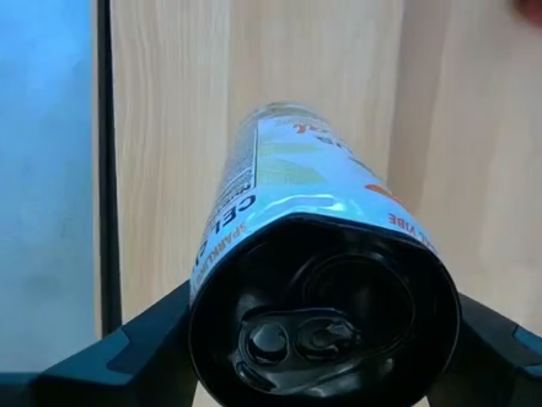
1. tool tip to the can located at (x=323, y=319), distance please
33 millimeters.
